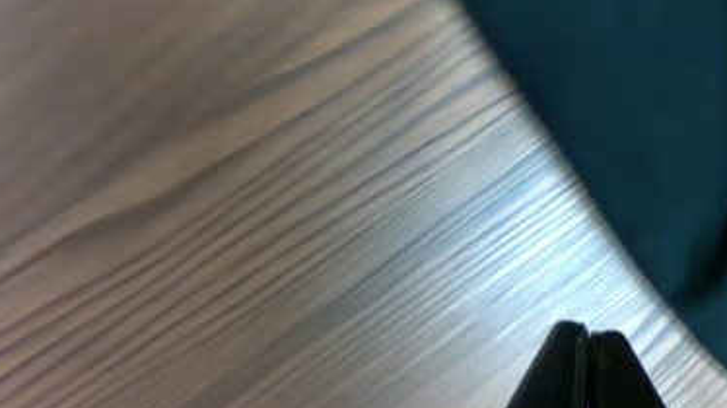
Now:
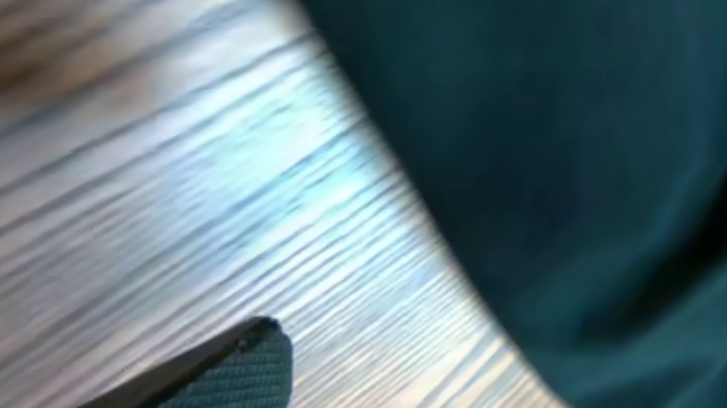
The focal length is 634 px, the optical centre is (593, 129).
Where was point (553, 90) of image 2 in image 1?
[669, 117]
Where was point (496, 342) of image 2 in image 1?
[663, 315]
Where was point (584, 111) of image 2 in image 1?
[694, 132]
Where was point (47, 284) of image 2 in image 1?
[403, 222]
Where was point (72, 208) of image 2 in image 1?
[415, 180]
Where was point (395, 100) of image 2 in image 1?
[571, 124]
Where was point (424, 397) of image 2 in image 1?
hidden
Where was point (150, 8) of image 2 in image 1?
[452, 76]
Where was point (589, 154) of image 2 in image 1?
[704, 164]
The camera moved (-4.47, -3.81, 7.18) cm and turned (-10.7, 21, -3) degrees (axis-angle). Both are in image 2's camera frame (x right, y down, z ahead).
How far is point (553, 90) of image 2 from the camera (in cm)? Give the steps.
Same point in image 1: (669, 117)
Lens distortion: small
Without the rotation = (669, 117) rotated by (10.7, -21, 3) degrees = (435, -8)
Shift in x = 435 − 553 = -118 px
Pixels from centre = 435 − 593 = -158 px
Depth = (focal length × move right − pixels from centre × move ahead) ÷ shift = (634 × (-4.47) − (-158) × 7.18) ÷ (-118) = (-2833.98 − (-1134.44)) ÷ (-118) = -1699.54 ÷ (-118) = 14.4 cm
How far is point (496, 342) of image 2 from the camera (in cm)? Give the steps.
Same point in image 1: (663, 315)
Lens distortion: small
Without the rotation = (663, 315) rotated by (10.7, -21, 3) degrees = (421, 191)
Shift in y = 191 − 342 = -151 px
Pixels from centre = 191 − 129 = 62 px
Depth = (focal length × move down − pixels from centre × move ahead) ÷ shift = (634 × (-3.81) − 62 × 7.18) ÷ (-151) = (-2415.54 − 445.16) ÷ (-151) = -2860.7 ÷ (-151) = 18.9 cm
